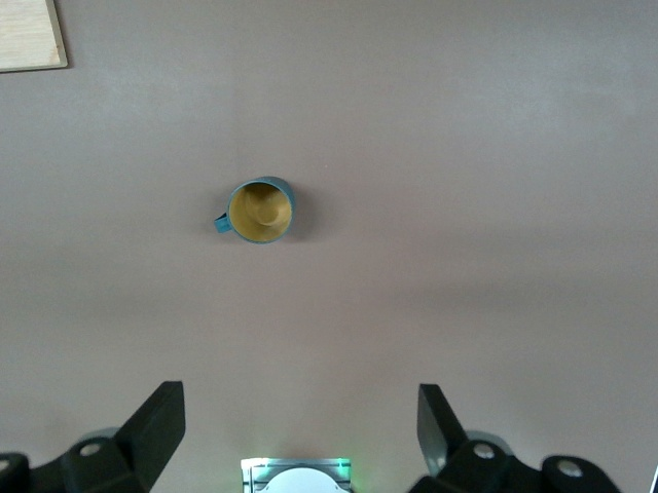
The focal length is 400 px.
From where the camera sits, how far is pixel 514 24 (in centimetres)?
53.7

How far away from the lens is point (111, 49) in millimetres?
534

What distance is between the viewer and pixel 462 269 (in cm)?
63.1

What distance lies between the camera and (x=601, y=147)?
585mm

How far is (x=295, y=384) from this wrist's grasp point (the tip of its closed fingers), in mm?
547

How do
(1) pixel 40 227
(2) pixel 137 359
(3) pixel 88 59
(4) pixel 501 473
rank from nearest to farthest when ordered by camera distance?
1. (4) pixel 501 473
2. (3) pixel 88 59
3. (1) pixel 40 227
4. (2) pixel 137 359

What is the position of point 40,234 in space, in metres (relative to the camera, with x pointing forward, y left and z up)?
(0.599, 0.443, 0.020)

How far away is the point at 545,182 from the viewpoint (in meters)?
0.597

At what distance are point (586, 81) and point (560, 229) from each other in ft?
0.708

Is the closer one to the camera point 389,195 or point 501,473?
point 501,473

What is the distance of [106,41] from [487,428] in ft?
2.831

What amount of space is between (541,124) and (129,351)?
0.736 meters

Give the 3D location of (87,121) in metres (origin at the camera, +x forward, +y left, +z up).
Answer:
(0.558, 0.345, 0.179)

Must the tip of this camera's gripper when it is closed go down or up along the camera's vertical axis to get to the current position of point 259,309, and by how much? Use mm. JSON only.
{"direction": "down", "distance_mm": 40}

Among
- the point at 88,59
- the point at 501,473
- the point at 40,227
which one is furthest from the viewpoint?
the point at 40,227

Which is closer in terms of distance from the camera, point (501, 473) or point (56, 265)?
point (501, 473)

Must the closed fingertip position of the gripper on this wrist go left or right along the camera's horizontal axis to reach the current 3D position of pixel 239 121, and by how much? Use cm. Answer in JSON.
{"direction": "left", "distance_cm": 12.1}

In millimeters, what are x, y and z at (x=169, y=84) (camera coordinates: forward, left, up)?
(548, 225, 227)

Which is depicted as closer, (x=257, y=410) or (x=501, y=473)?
(x=501, y=473)

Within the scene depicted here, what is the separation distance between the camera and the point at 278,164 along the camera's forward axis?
0.581 m

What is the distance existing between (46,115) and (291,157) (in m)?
0.348

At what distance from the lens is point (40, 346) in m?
0.649

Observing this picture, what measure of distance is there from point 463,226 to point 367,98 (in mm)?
240

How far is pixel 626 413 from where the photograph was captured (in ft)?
2.335

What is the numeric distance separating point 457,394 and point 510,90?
1.640ft

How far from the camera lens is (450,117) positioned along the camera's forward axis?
1.866 ft

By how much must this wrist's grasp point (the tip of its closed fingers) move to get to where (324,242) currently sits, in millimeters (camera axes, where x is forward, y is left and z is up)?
(450, 0, 68)
